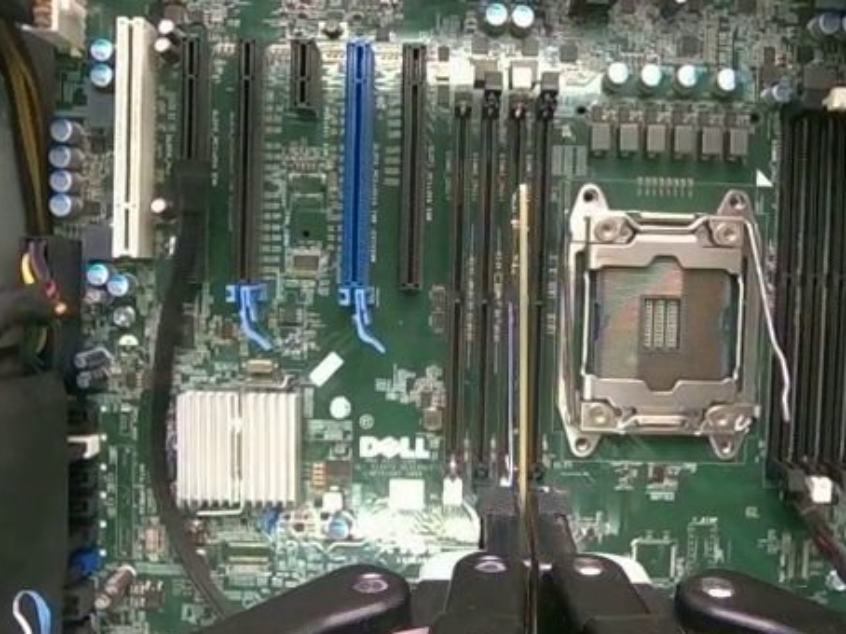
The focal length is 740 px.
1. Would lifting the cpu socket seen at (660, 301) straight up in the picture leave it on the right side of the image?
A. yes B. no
A.
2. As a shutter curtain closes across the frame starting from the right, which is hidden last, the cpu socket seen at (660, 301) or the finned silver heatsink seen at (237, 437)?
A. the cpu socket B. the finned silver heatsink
B.
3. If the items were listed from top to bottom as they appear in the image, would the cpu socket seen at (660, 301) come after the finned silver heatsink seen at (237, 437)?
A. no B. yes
A.
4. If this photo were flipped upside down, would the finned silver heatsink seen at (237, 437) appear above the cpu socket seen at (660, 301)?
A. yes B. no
A.
